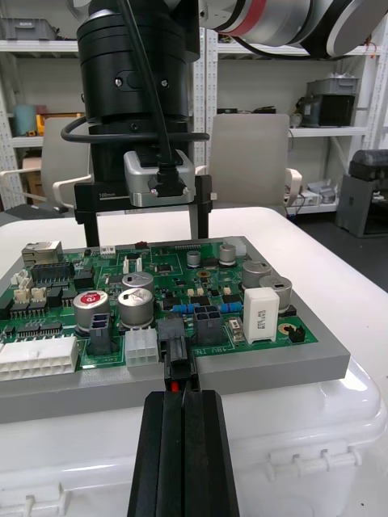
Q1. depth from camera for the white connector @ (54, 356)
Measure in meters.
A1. Roughly 0.135 m

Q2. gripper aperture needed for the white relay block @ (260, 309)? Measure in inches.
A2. Roughly 0.6 in

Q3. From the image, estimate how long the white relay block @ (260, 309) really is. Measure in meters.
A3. Roughly 0.025 m

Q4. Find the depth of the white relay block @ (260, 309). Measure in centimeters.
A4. Roughly 14.5 cm

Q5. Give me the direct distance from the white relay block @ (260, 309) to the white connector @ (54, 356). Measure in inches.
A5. Roughly 3.6 in

